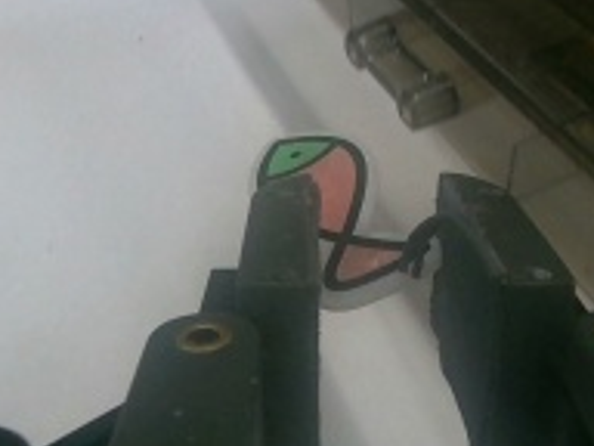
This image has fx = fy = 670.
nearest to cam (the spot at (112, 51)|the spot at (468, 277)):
the spot at (468, 277)
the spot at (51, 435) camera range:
0.15 meters
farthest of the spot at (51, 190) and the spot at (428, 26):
the spot at (51, 190)
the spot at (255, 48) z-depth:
0.24 meters
